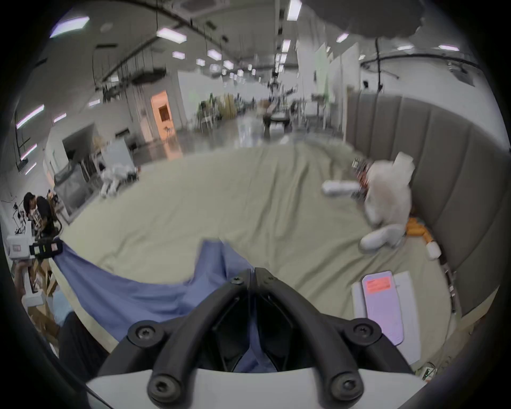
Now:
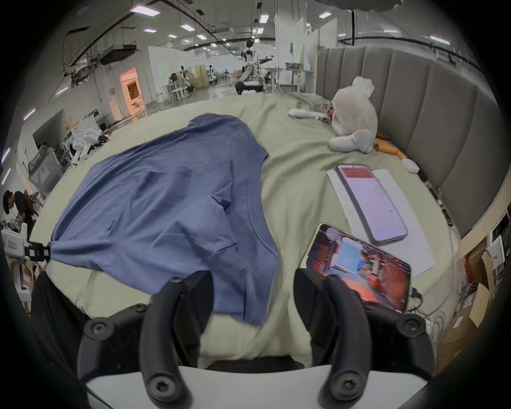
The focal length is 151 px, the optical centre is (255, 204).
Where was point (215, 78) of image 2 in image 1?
[243, 107]
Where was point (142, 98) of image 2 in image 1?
[173, 123]
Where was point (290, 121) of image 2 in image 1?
[324, 202]
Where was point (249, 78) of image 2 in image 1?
[276, 110]
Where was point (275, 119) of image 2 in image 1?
[309, 197]
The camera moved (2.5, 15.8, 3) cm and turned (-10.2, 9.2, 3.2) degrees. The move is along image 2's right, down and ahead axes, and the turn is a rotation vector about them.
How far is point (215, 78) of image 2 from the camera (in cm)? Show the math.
Match in image 1: (243, 107)
Lens distortion: too large to triangulate
Estimated depth ≈ 512.0 cm
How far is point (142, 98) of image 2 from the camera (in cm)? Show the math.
Match in image 1: (173, 123)
Lens distortion: too large to triangulate
Estimated depth ≈ 427.8 cm
